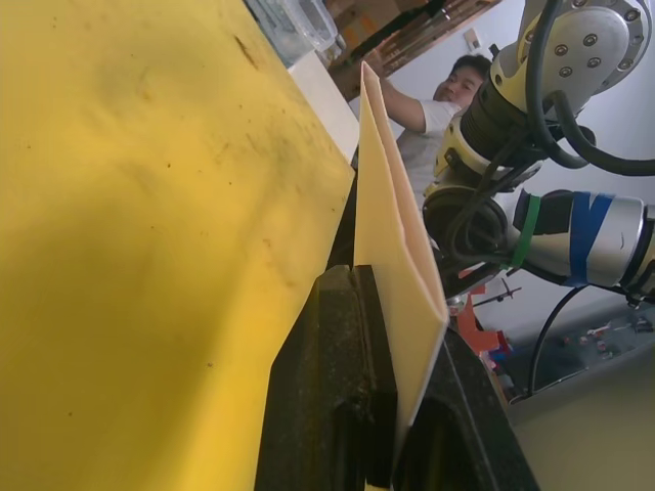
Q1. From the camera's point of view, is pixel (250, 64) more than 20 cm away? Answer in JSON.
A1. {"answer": true}

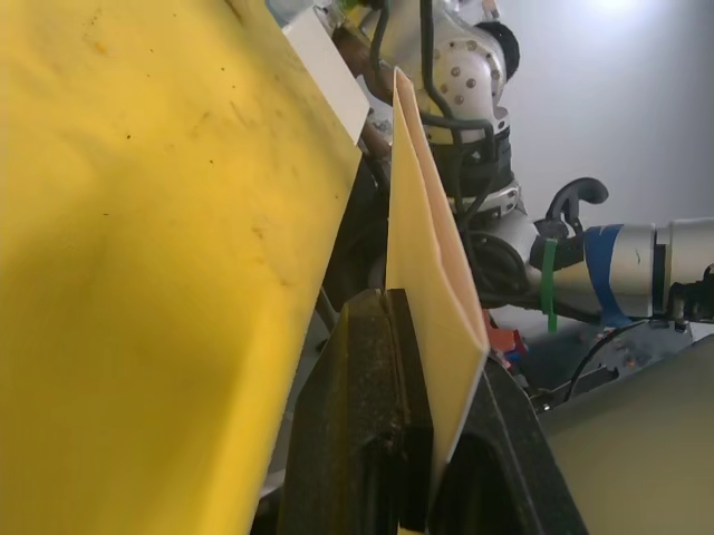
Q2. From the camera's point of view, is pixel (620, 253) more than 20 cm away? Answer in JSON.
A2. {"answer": true}

